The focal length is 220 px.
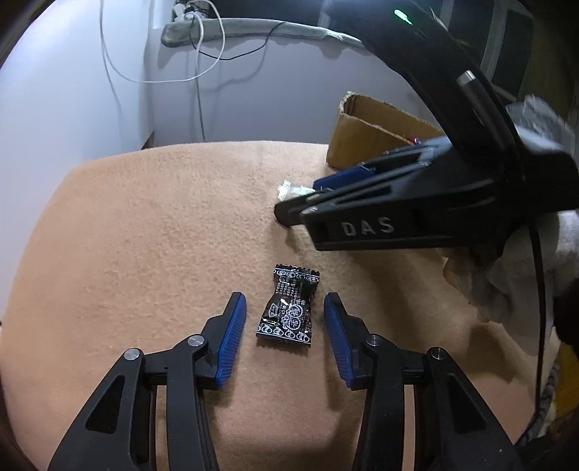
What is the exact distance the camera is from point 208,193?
17.2cm

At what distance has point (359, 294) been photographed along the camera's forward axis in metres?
0.135

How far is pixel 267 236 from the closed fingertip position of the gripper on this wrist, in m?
0.046

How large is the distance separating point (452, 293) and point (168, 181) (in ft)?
0.873

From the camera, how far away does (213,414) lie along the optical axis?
7.8 cm

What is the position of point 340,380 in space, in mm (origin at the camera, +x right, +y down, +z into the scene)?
(29, 74, 99)

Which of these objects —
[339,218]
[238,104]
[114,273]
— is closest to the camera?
[339,218]

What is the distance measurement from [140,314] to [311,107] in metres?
0.667

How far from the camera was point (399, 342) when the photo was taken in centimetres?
11.6

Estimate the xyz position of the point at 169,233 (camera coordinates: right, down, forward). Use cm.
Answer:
(-8.1, -0.5, 14.1)

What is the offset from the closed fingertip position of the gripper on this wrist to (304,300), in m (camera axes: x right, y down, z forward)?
(0.011, -0.002, -0.011)

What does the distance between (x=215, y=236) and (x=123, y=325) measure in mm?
85

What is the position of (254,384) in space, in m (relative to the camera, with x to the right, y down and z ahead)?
(-0.015, 0.071, 0.092)

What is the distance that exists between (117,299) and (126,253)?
3.5cm

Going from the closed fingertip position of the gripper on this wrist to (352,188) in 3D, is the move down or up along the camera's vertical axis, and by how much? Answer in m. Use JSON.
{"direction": "up", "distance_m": 0.057}

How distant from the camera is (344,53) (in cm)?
44.8

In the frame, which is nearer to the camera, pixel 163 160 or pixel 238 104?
pixel 163 160

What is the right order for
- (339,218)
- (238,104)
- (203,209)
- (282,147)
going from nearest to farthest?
(339,218)
(203,209)
(282,147)
(238,104)

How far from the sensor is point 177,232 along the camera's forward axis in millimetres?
143

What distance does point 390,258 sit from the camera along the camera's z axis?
0.158m

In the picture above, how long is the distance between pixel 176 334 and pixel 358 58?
2.411 ft

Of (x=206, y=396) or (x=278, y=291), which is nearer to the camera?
(x=206, y=396)

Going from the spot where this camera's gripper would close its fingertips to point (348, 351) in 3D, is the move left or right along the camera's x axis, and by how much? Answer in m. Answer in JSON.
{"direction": "right", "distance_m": 0.023}

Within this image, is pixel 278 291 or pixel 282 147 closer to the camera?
pixel 278 291

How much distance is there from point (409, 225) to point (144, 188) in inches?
7.86

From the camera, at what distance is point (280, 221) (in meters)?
0.163

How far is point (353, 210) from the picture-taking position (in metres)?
0.077
